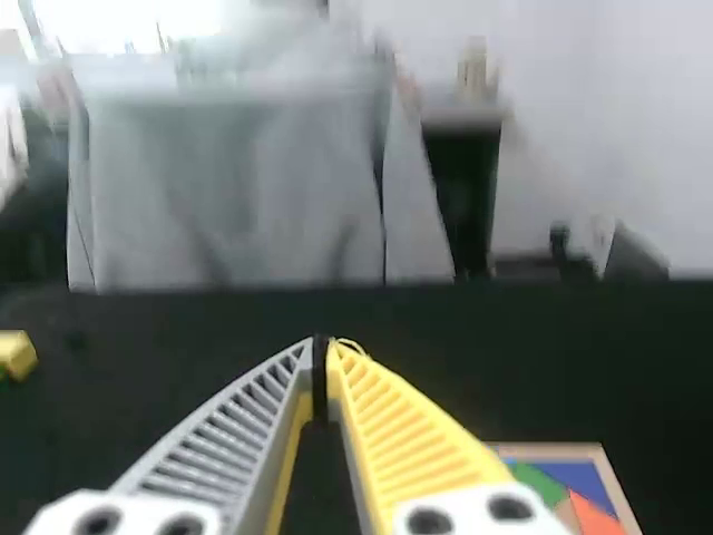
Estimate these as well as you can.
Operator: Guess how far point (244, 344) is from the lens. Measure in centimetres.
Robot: 59.5 cm
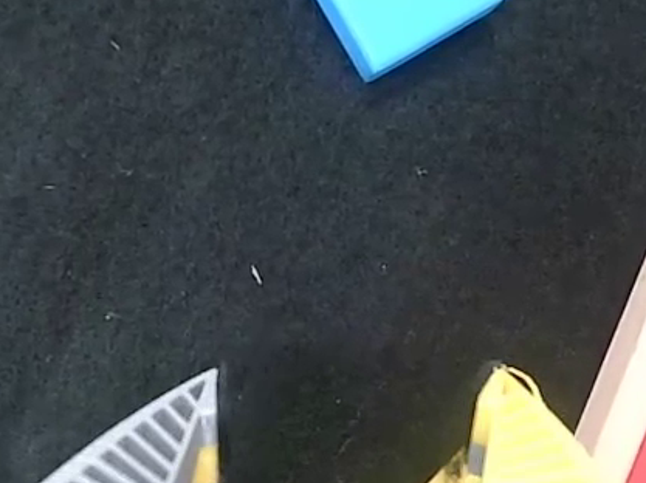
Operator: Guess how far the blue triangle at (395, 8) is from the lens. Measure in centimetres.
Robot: 15.2 cm
